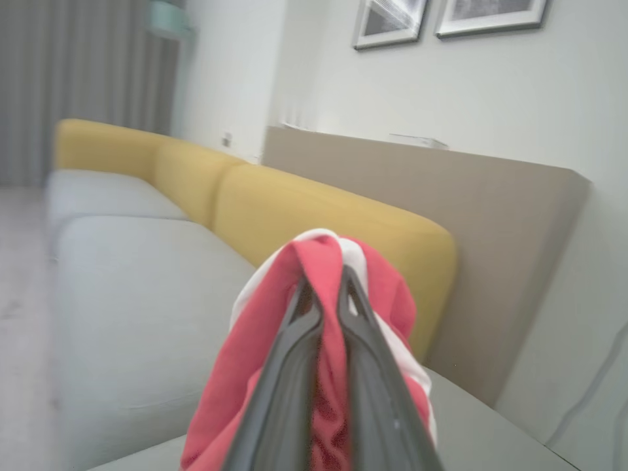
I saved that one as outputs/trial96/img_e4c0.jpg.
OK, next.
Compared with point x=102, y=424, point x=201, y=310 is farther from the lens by 0.273 m.
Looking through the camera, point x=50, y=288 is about 1.374 m away.
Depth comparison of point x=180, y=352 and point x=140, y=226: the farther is point x=140, y=226.
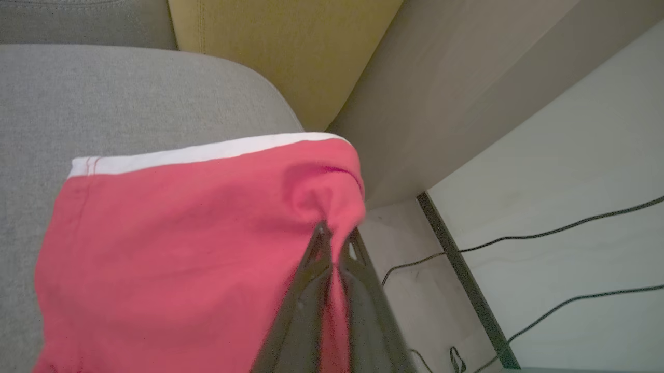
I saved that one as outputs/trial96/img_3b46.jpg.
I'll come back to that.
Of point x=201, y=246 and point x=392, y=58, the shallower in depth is point x=201, y=246.
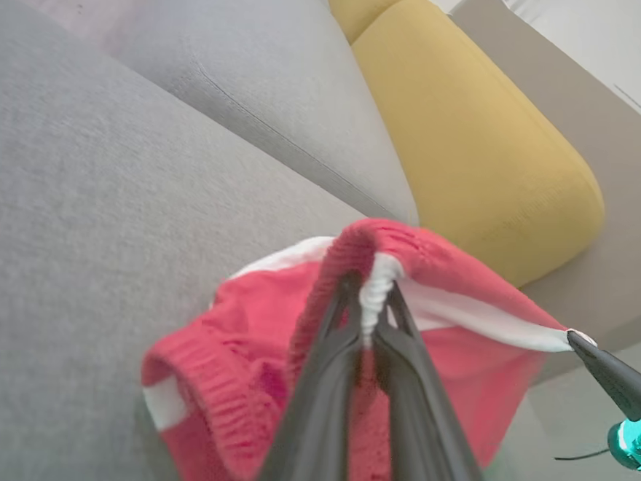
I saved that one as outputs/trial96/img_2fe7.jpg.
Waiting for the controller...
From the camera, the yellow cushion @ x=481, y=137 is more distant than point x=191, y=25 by 0.292 m.
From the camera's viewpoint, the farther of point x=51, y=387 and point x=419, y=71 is point x=419, y=71.
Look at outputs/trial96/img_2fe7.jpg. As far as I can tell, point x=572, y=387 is 0.914 m from the camera.
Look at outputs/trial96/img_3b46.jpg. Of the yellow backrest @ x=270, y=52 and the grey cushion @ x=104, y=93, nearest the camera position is the grey cushion.
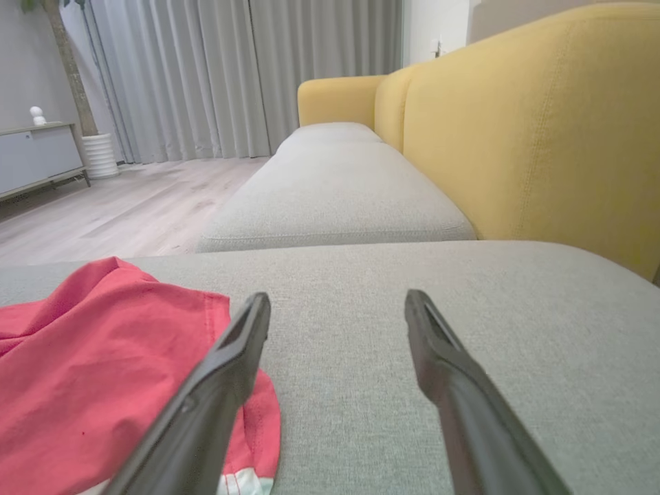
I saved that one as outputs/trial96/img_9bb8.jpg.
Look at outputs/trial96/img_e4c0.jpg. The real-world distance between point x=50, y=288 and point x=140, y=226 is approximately 0.528 m.
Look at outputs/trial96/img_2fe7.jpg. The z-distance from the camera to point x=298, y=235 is 0.301 m.
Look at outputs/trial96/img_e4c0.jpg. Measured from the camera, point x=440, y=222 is 1.012 m away.
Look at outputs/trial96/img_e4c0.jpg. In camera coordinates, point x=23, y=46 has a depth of 2.557 m.
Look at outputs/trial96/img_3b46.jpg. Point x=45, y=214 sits 0.145 m from the camera.
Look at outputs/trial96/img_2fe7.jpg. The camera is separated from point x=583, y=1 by 1.407 m.
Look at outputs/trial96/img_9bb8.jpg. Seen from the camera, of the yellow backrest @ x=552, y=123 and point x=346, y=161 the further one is point x=346, y=161.
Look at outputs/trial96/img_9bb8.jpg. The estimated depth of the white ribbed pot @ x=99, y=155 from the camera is 3.002 m.
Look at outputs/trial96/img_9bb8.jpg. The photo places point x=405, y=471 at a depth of 0.175 m.
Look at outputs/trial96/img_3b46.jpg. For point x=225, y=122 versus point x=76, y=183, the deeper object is point x=225, y=122.
